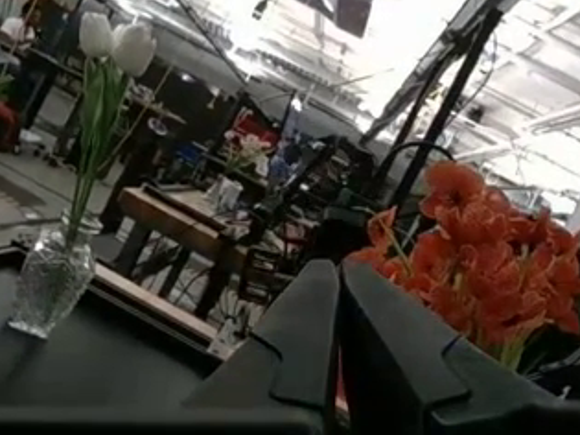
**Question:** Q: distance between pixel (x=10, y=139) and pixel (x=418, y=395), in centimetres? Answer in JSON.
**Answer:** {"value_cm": 593}

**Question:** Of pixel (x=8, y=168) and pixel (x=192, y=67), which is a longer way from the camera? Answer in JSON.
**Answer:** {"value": "pixel (x=192, y=67)"}

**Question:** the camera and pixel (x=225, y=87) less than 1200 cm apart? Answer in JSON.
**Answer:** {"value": true}

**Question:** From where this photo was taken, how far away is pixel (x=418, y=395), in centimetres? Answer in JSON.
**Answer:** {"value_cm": 6}

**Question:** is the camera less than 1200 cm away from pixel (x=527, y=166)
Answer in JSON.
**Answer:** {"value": true}

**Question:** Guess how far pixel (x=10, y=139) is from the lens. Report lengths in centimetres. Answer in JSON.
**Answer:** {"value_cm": 536}

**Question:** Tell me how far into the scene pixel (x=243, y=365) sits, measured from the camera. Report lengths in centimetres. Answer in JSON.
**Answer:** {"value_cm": 7}

